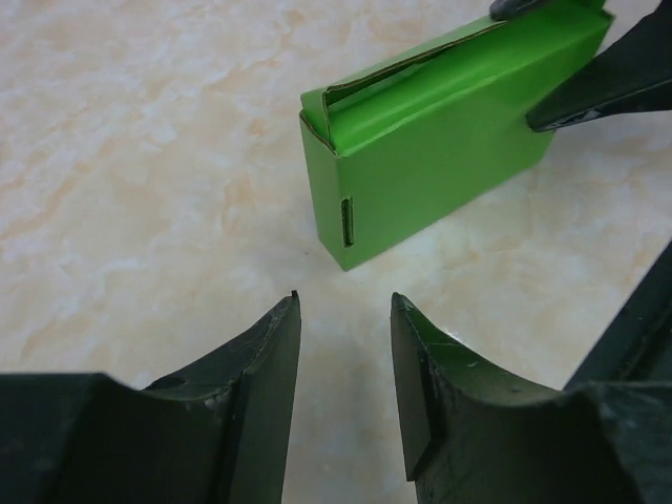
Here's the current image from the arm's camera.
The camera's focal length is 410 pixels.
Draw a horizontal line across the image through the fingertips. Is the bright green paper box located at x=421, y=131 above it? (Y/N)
Y.
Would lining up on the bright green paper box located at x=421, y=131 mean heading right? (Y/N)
Y.
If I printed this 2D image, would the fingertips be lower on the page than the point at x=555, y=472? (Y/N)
N.
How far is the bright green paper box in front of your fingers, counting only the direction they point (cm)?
4.5 cm.
